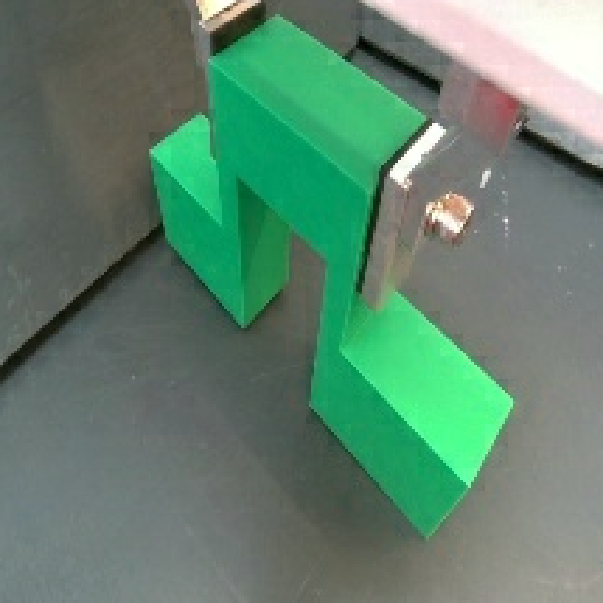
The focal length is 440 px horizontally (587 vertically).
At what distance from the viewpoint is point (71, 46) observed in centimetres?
20.1

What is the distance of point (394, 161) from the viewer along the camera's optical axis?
0.408 feet

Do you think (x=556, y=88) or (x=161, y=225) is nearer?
(x=556, y=88)

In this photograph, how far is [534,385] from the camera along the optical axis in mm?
203

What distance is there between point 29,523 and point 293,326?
12.5 cm

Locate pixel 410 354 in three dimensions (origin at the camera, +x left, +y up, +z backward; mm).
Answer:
(-41, -15, -167)

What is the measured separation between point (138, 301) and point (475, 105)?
170 mm

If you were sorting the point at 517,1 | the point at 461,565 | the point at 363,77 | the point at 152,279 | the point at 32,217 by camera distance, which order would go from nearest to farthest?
the point at 517,1
the point at 363,77
the point at 461,565
the point at 32,217
the point at 152,279

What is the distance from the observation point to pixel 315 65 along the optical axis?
14.4 centimetres

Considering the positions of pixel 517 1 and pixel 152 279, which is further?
pixel 152 279

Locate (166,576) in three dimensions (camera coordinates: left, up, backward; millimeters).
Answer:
(49, -76, -158)

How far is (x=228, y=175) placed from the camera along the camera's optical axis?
0.548ft

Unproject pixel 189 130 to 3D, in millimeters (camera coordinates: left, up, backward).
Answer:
(57, 65, -218)

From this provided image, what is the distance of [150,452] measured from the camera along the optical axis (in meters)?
0.179

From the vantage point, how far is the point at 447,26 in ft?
0.228

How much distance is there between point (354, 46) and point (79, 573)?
295mm

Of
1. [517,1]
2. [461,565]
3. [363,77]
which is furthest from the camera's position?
[461,565]

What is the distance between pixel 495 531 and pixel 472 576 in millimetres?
17

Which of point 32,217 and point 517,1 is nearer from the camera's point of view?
point 517,1

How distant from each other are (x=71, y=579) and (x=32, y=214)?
11.9 cm

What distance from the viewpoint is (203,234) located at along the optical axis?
0.207m

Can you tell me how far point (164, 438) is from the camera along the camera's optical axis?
0.183 meters

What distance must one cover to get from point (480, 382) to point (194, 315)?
12.8cm
